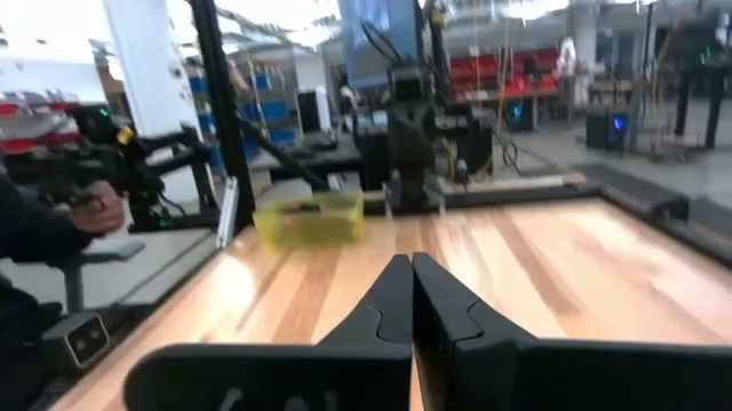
nearest pick (the spot at pixel (638, 96), the bin at (309, 219)): The bin at (309, 219).
farther object (the spot at pixel (178, 290) | the spot at pixel (52, 53)): The spot at pixel (52, 53).
the spot at pixel (678, 186) distance from lens: 3059 millimeters.
3D distance between the spot at pixel (638, 96) and the spot at pixel (271, 176): 4853 millimeters.
the spot at pixel (678, 321) depth (from camera): 364 millimeters.
camera-to-spot at pixel (639, 255) distance: 494 millimeters.
the spot at pixel (271, 176) camera range: 1138 millimeters.
